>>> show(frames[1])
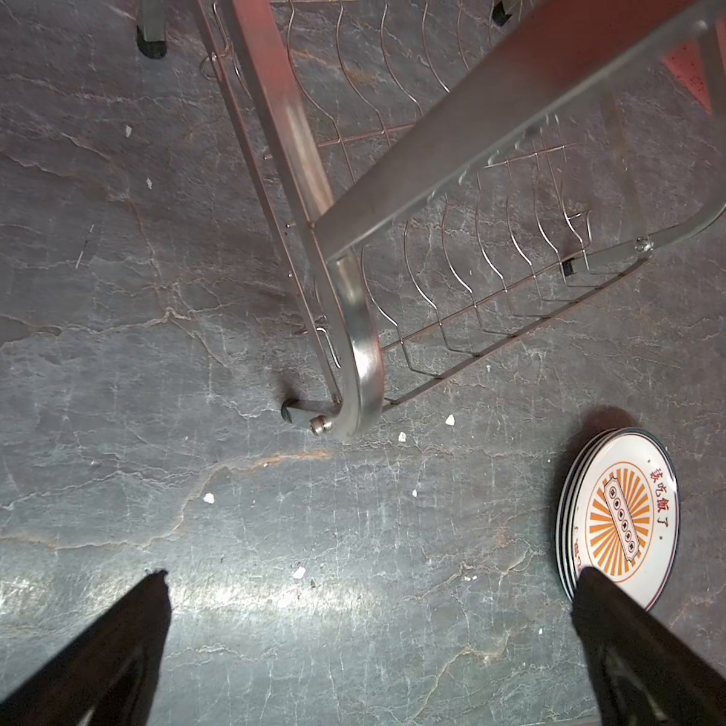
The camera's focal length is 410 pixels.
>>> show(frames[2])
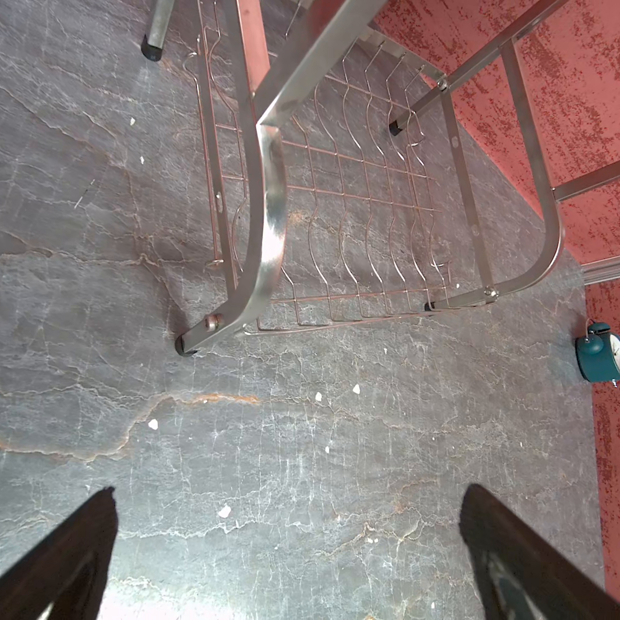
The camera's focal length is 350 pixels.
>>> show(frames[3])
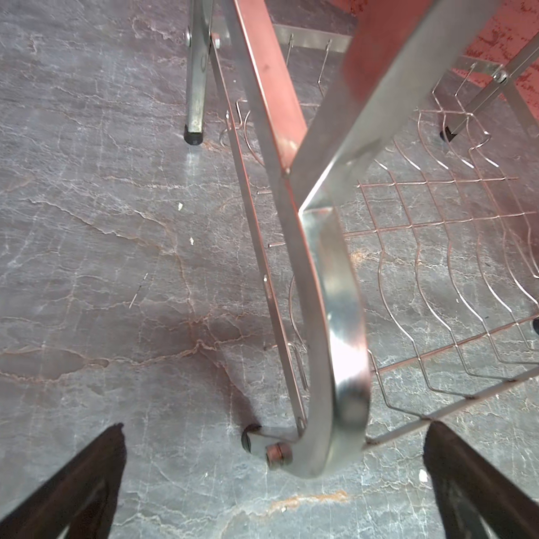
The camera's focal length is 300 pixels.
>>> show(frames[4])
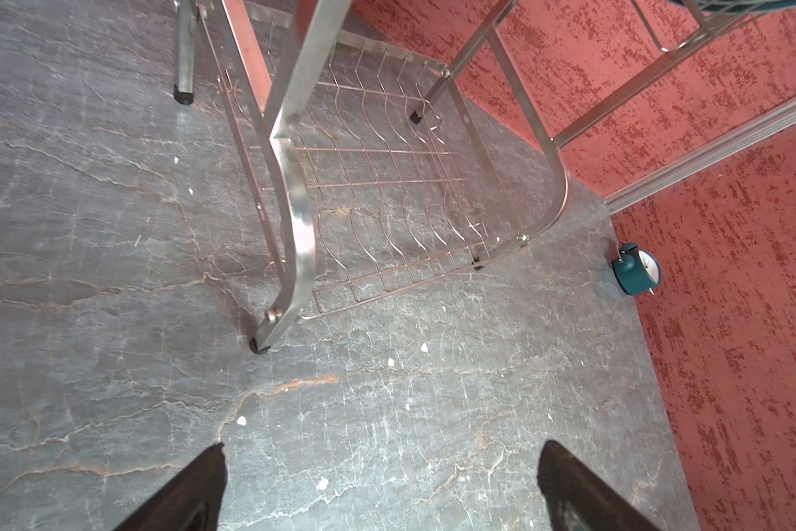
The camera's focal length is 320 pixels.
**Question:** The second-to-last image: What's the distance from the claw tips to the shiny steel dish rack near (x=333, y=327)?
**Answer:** 1.8 inches

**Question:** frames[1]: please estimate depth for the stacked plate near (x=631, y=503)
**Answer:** 16.6 inches

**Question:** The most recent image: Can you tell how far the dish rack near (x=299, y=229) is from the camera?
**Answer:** 5.8 inches

